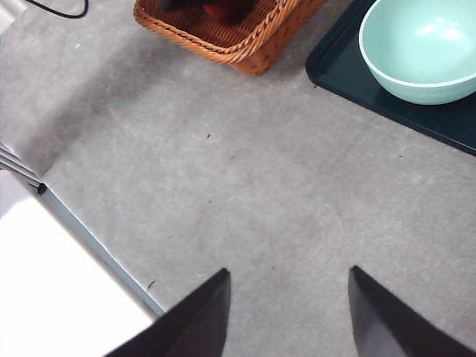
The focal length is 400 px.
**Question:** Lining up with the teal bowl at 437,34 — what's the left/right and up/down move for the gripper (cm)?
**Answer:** About 13.9 centimetres right and 6.9 centimetres up.

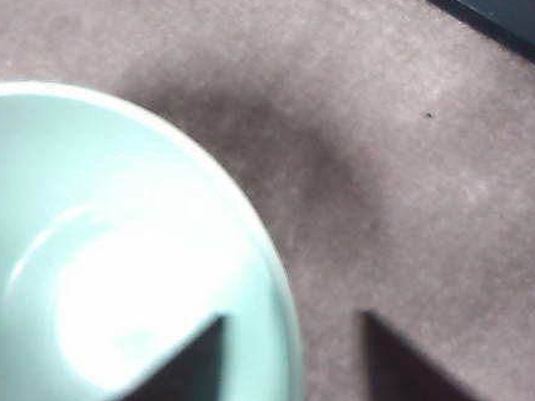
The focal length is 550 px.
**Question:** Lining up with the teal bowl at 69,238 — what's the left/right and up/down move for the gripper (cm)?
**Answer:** About 6.3 centimetres left and 0.5 centimetres up.

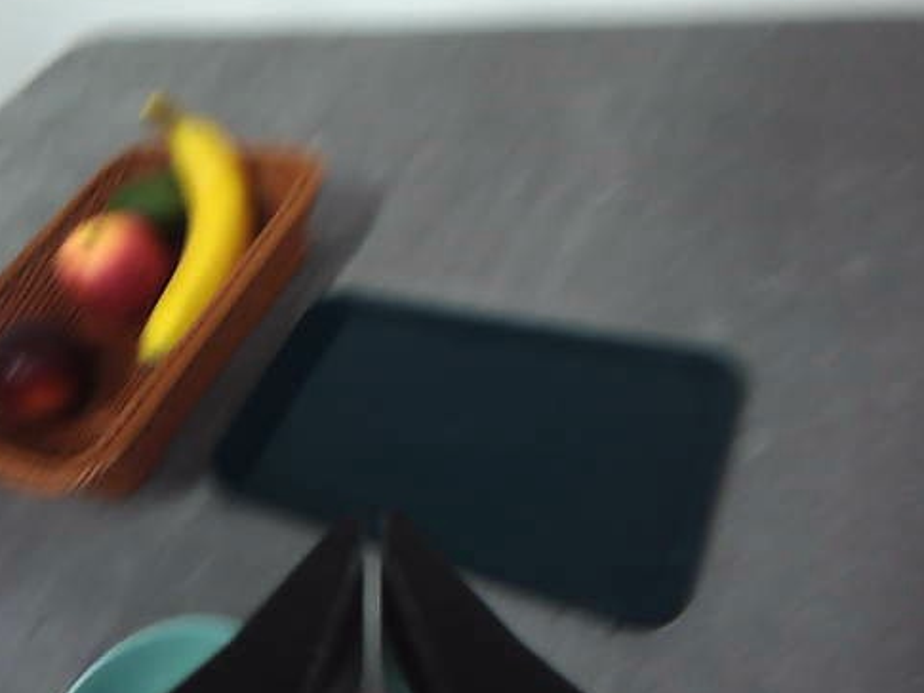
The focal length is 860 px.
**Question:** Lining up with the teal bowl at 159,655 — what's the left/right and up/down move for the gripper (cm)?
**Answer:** About 9.4 centimetres left and 20.3 centimetres down.

